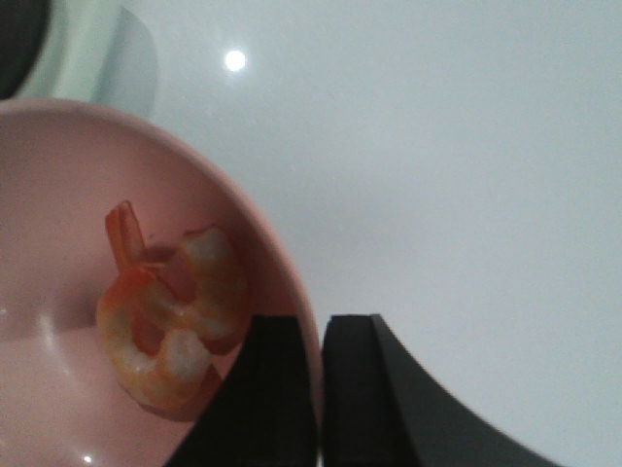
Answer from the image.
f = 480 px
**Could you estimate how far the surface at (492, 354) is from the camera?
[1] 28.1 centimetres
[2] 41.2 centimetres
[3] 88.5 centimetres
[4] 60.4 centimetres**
[1]

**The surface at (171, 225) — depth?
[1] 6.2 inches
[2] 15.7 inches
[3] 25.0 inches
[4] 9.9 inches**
[1]

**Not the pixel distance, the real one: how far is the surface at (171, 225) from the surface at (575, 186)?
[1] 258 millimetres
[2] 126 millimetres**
[1]

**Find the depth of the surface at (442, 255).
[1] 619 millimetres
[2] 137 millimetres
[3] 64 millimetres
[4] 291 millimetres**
[4]

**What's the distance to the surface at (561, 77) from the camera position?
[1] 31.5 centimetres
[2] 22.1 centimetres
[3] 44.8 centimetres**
[1]

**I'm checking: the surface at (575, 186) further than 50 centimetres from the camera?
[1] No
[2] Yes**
[1]

